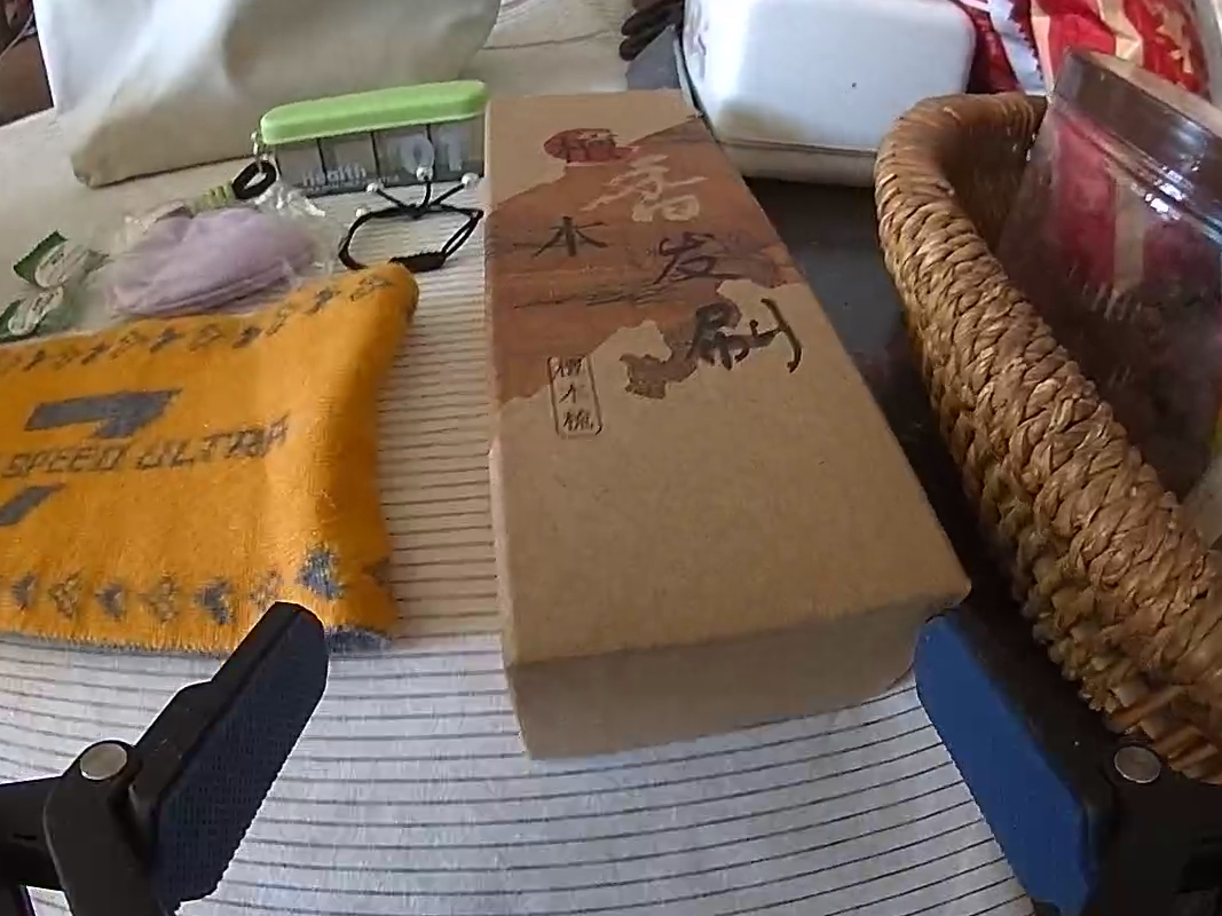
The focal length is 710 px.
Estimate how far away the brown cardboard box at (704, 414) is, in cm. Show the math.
Actual span ≈ 7.4 cm
Edge pixels: (491, 430), (875, 403)
Span in pixels = sqrt((875 - 491)^2 + (430 - 403)^2) = 385 px
Distance from the camera = focal length * actual span / span in pixels = 710 * 7.4 / 385 = 13.6 cm
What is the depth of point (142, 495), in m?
0.161
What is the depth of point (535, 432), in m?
0.128
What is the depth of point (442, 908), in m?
0.107
